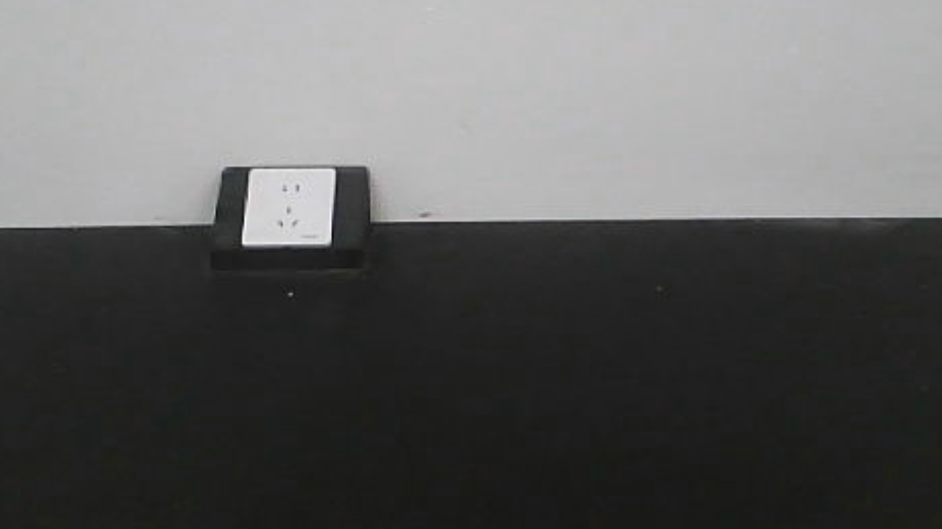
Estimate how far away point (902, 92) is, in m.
1.021
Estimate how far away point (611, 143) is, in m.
1.027
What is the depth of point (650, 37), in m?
0.975
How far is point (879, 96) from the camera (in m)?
1.022
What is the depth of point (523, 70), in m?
0.992
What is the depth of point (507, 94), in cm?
100.6
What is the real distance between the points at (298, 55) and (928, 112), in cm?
65.6
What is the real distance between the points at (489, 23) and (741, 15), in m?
0.249
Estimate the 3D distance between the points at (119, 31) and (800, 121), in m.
0.694
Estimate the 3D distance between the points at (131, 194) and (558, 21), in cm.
48.5
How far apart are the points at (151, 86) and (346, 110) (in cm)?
19.5
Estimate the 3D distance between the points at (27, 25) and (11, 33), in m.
0.019
